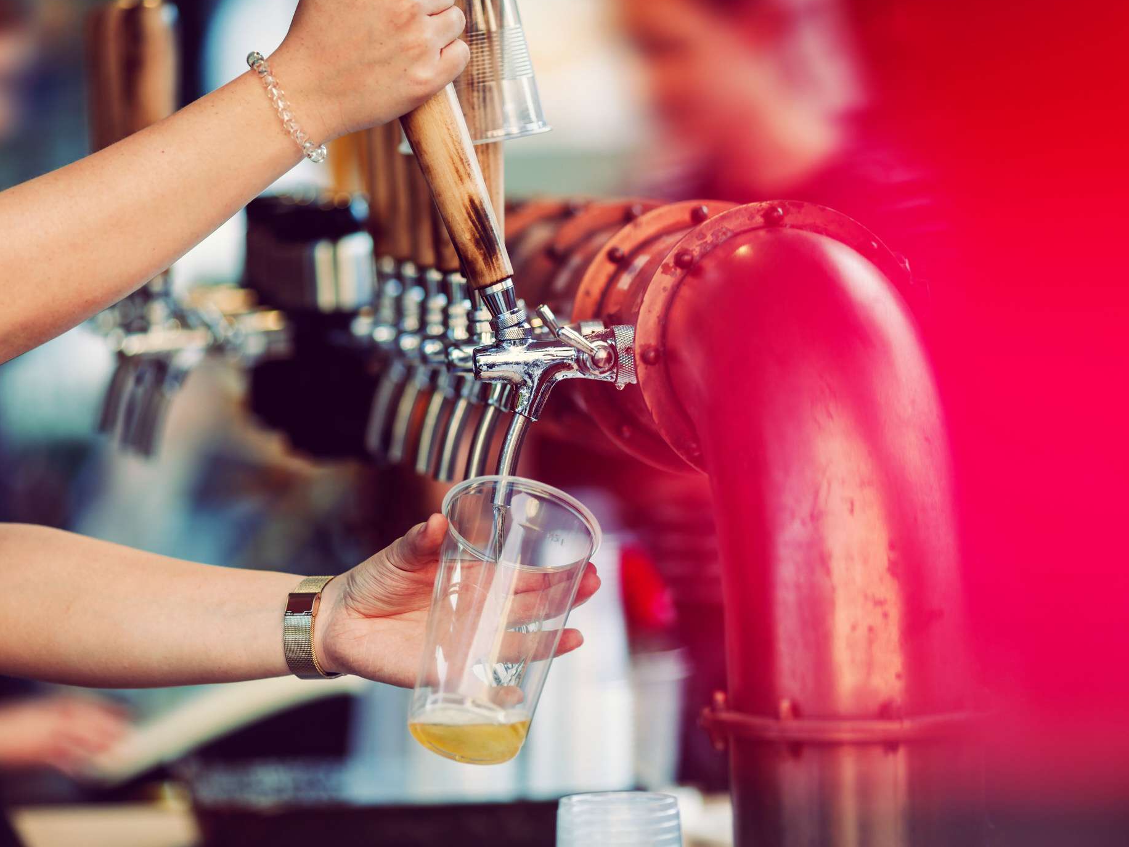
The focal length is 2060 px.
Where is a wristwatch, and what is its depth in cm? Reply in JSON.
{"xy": [303, 630], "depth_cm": 109.6}
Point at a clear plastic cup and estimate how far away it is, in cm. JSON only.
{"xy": [496, 614], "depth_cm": 90.5}
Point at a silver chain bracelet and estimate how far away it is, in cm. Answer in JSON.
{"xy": [284, 108], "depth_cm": 94.9}
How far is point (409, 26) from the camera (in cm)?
94.3
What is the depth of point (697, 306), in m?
0.95
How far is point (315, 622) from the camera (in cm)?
109.6
